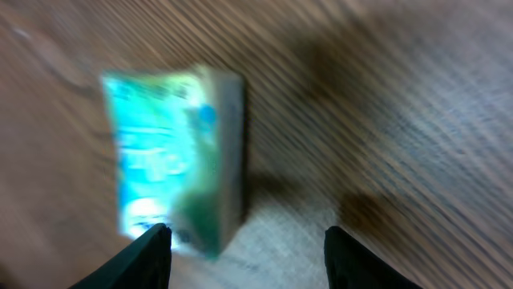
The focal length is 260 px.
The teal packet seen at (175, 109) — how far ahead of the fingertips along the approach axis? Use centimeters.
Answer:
1.6 centimeters
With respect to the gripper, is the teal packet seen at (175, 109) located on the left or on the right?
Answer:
left
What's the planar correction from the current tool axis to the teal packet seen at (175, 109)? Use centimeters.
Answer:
2.8 centimeters left, 4.4 centimeters up
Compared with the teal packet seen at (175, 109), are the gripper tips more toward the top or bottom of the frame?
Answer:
bottom
